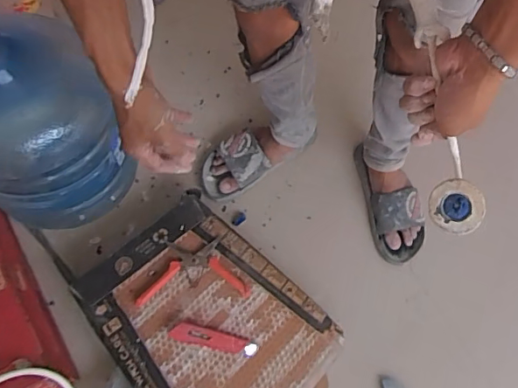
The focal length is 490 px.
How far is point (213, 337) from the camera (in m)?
0.831
